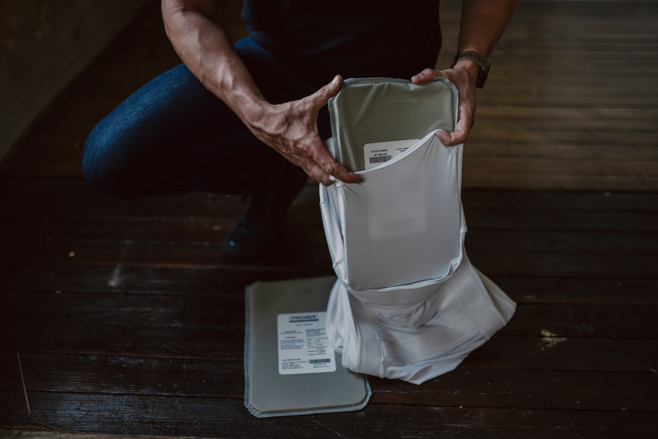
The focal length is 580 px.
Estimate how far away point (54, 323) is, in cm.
127.0
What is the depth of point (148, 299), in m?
1.32
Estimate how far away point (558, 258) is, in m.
1.41
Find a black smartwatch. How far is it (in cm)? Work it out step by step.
Location: (477, 61)
Endpoints: (457, 52), (488, 74)
Apparent span = √((488 - 457)² + (74 - 52)²) = 38 px
Physical span ≈ 7.2 cm
Distance = focal length × physical span / apparent span = 580 × 7.2 / 38 = 109.9 cm
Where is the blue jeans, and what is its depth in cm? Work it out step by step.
Location: (195, 139)
Endpoints: (84, 157), (327, 115)
Apparent span = √((327 - 84)² + (157 - 115)²) = 247 px
Physical span ≈ 48.9 cm
Distance = focal length × physical span / apparent span = 580 × 48.9 / 247 = 114.8 cm
